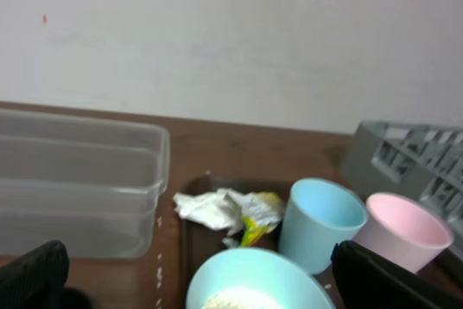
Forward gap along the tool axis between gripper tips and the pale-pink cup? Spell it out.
one hundred twenty-seven millimetres
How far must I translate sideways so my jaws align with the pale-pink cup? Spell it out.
one hundred eighty-four millimetres right
